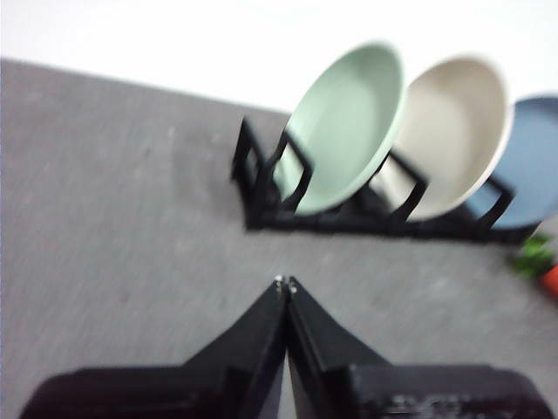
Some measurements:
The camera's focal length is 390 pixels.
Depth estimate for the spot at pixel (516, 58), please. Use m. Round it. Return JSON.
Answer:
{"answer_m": 0.87}
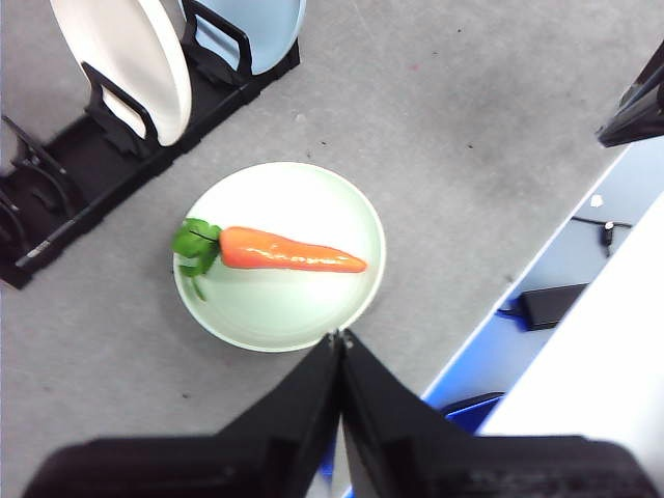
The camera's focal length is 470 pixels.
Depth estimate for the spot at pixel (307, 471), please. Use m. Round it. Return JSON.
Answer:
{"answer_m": 0.08}
